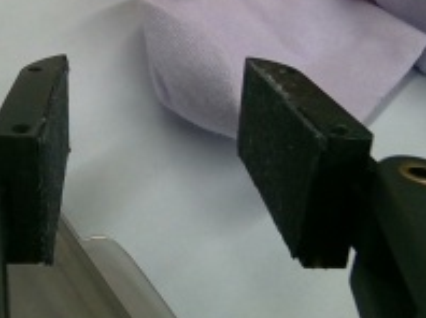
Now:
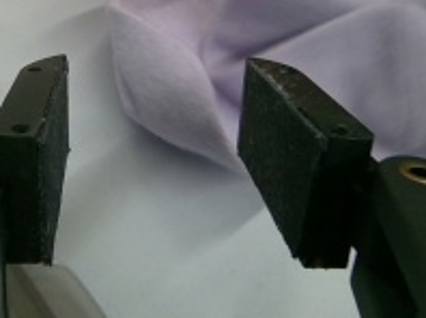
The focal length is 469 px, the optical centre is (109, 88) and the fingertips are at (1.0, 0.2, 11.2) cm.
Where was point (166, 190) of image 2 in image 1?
[196, 172]
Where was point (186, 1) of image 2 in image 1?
out of view
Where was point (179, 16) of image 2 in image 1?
[209, 7]
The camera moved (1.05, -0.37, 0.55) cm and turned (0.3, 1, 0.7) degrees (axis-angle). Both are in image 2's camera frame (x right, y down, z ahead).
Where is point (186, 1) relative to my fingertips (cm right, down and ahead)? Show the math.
Same point in image 1: out of view, so can't triangulate
Depth: about 17.3 cm
Right of the camera = (x - centre x) * depth / focal length = (186 - 109) * 17.3 / 469 = 2.8 cm
Down from the camera = (y - centre y) * depth / focal length = (1 - 88) * 17.3 / 469 = -3.2 cm
Offset = (right, down, depth) - fingertips = (2.8, -3.2, 17.3) - (1.0, 0.2, 11.2) = (1.8, -3.4, 6.1) cm
Between the fingers? no
